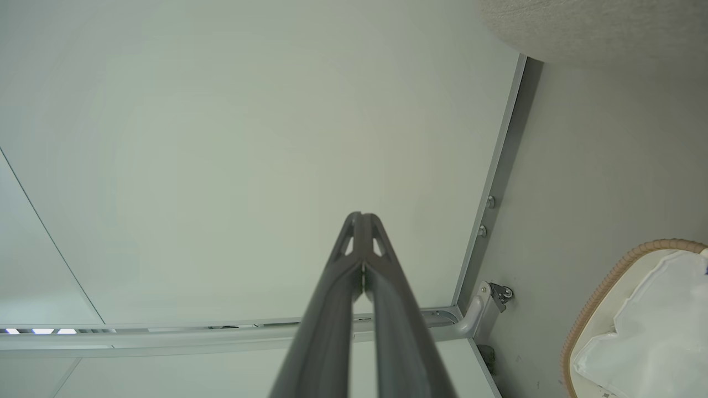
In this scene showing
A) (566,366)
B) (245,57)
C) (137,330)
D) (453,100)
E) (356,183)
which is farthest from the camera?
(137,330)

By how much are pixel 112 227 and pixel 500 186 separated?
1063mm

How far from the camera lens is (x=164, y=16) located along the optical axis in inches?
19.62

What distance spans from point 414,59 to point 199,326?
1004 millimetres

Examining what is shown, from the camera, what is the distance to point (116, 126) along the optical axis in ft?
1.884

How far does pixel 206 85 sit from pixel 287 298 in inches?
25.08

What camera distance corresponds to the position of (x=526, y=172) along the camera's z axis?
0.672 meters

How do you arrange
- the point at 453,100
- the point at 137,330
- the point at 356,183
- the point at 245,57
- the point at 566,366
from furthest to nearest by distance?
the point at 137,330 → the point at 356,183 → the point at 453,100 → the point at 245,57 → the point at 566,366

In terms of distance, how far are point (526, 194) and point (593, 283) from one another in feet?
0.809

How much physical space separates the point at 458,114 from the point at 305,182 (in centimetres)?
40.3

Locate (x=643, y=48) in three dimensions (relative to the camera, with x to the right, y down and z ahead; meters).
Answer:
(0.194, -0.100, 0.168)

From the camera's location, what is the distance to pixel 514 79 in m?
0.599

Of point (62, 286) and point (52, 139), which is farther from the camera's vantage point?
point (62, 286)

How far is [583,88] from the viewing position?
1.660ft

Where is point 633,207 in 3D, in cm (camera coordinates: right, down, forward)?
(45.8, 1.5, 42.2)

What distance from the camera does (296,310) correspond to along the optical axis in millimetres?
882

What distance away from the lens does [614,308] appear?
339 mm

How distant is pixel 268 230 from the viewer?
0.735 meters

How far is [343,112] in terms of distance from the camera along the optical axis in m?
0.611

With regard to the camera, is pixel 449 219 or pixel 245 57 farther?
pixel 449 219

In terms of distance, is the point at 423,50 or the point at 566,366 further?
the point at 423,50

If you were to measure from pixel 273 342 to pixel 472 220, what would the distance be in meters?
0.671

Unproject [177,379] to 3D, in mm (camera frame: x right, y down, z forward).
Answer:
(-451, 466, 672)
